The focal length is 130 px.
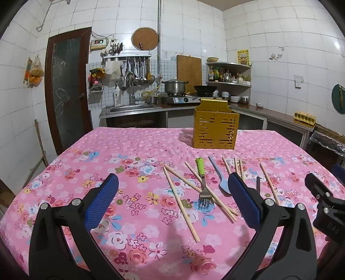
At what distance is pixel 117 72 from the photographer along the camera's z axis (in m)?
1.309

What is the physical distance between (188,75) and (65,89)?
1.724 m

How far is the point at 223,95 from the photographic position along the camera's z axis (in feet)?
6.678

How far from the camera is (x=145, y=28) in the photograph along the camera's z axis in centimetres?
130.5

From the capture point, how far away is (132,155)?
0.397m

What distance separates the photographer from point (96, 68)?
114.9 cm

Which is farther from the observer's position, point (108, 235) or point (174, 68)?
point (174, 68)

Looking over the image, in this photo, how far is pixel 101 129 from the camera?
614mm

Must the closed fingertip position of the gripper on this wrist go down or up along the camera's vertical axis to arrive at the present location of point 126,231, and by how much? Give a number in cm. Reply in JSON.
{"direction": "down", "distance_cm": 11.8}

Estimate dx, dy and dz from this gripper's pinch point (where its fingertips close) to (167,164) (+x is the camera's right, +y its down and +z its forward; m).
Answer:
(-0.014, 0.039, 0.232)

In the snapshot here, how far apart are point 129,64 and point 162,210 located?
1632 mm

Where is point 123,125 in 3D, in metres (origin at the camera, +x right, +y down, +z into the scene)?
(-0.456, -0.113, 1.186)

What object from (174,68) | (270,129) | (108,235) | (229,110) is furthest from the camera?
(174,68)

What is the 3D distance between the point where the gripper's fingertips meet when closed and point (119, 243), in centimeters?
15.2

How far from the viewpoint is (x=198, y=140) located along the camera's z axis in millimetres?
450

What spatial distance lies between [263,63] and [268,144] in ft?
5.818

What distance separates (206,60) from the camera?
187.2 cm

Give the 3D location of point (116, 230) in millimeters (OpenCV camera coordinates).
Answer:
(-91, 153, 164)

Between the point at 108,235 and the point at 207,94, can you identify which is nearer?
the point at 108,235

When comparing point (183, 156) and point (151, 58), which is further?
point (151, 58)

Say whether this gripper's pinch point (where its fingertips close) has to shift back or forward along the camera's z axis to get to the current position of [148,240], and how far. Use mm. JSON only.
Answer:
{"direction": "forward", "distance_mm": 26}

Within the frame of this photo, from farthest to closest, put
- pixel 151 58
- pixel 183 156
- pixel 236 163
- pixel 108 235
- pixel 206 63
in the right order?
pixel 206 63
pixel 151 58
pixel 183 156
pixel 236 163
pixel 108 235

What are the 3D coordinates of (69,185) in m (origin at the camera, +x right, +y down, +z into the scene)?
(-0.255, 0.119, 0.243)

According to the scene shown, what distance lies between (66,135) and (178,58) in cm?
187.4

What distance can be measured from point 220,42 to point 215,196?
2.606 m

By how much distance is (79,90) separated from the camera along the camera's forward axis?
127.4cm

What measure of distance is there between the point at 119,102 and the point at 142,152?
1301 mm
